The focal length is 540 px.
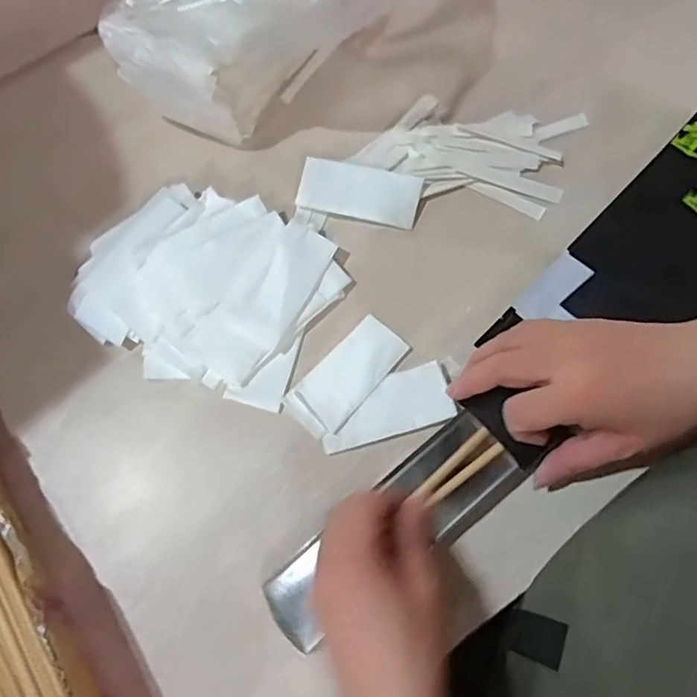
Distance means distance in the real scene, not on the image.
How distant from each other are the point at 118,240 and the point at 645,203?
0.41 meters

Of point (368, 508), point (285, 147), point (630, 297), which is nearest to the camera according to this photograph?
point (368, 508)

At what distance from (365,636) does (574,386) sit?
0.17 metres

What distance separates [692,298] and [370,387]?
0.770 ft

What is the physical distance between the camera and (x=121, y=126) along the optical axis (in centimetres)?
48.7

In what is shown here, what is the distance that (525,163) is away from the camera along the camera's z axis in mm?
441

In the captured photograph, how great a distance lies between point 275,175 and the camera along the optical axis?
1.516 feet

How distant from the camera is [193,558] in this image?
379 mm

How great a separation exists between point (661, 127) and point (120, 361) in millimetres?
489

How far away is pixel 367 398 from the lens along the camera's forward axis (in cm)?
39.8

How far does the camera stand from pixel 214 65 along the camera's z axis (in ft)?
1.31

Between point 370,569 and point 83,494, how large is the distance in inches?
9.12

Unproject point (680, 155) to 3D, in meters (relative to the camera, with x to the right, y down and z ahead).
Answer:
(0.255, -0.148, 0.415)

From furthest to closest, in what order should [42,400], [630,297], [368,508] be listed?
[42,400] > [630,297] > [368,508]

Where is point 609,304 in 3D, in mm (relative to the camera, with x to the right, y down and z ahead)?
(186, -31, 385)

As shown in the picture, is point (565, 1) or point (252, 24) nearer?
point (252, 24)

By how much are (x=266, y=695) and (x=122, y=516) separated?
0.16 m

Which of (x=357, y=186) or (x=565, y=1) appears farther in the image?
(x=565, y=1)

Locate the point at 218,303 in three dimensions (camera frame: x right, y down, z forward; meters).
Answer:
(-0.098, -0.034, 0.407)

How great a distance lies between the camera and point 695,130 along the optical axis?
0.42 m

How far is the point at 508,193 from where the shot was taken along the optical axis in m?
0.44

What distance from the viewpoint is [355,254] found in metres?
0.44

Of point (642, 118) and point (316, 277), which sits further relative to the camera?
point (642, 118)
